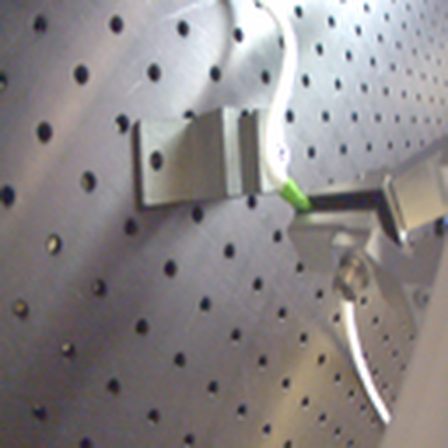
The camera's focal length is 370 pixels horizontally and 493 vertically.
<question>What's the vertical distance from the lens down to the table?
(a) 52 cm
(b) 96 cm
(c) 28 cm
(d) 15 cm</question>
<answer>d</answer>
